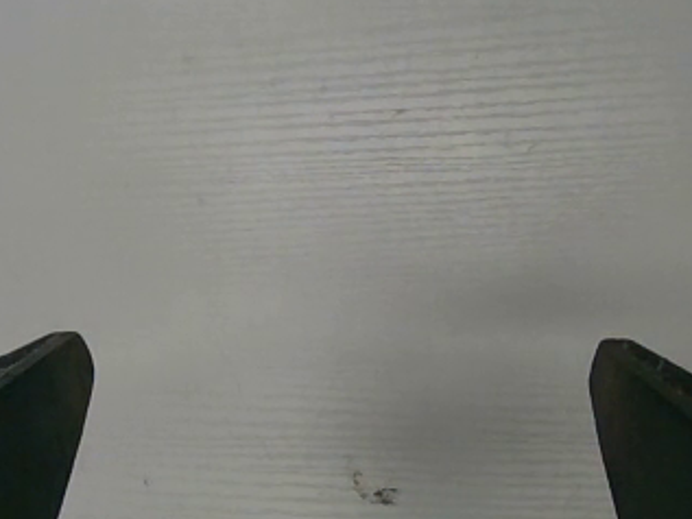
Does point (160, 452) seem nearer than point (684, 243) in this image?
No

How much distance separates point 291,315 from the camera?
29.1cm

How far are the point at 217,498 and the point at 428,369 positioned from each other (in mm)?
87

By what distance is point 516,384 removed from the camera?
28.1 cm

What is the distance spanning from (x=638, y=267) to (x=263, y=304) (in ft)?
0.41

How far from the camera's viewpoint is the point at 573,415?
279mm

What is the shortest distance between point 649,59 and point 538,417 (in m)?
0.12

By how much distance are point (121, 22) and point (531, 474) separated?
8.16 inches

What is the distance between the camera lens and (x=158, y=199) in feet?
0.97

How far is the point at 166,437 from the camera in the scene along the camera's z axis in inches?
11.75

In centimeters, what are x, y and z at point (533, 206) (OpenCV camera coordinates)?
(6.2, -1.8, 27.8)

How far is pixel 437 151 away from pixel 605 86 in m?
0.06

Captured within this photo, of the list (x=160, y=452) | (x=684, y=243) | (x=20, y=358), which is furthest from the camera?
(x=160, y=452)

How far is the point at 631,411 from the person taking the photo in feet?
0.42

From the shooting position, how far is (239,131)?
291mm

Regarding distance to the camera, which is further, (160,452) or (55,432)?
(160,452)

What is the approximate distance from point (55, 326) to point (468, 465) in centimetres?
15.1

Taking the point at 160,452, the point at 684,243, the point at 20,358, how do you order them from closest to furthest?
the point at 20,358 → the point at 684,243 → the point at 160,452

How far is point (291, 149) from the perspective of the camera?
0.29 metres

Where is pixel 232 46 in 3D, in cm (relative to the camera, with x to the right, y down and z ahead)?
(-3.8, -7.2, 29.1)

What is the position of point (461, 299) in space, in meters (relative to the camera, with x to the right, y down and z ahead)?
(0.038, 0.013, 0.283)

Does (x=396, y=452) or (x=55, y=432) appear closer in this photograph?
(x=55, y=432)

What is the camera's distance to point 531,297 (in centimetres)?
28.0
